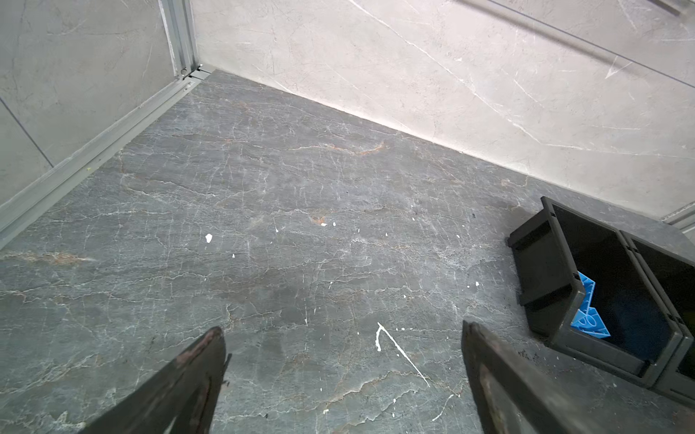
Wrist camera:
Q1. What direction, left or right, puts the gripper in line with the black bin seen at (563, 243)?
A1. right

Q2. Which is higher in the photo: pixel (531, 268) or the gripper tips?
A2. pixel (531, 268)

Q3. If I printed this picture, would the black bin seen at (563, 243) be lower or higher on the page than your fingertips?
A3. higher

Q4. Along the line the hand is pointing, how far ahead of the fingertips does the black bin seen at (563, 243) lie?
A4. 0.177 metres

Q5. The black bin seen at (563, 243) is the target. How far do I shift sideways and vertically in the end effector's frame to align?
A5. right by 0.263 metres, down by 0.080 metres

